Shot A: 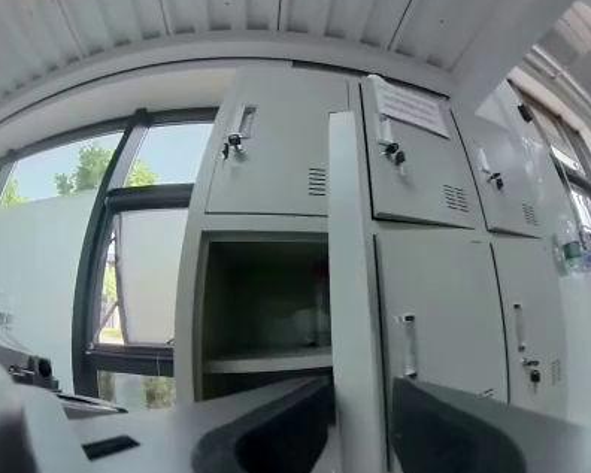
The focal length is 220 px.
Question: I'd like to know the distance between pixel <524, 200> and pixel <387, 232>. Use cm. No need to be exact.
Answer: 48cm

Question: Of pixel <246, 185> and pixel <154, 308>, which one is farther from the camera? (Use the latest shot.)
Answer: pixel <154, 308>

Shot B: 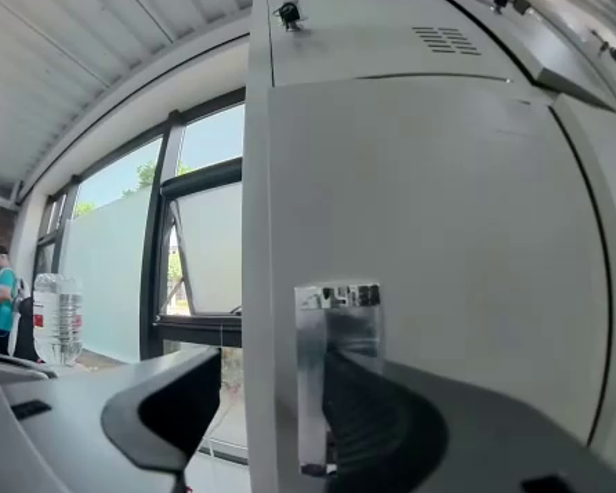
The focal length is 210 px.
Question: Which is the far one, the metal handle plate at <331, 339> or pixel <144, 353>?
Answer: pixel <144, 353>

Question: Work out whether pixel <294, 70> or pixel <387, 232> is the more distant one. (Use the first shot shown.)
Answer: pixel <294, 70>

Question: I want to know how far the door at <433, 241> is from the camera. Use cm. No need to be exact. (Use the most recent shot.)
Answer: 13cm

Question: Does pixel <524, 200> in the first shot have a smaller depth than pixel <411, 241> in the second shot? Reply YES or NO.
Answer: NO

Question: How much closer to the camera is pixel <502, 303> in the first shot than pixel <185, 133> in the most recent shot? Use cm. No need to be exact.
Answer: 98cm

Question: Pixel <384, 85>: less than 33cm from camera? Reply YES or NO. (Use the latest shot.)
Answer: YES

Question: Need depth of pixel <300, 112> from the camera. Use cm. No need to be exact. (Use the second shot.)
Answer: 16cm

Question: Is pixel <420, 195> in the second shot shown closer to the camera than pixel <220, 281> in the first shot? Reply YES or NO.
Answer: YES

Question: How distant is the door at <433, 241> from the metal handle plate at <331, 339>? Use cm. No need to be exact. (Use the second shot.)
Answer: 9cm

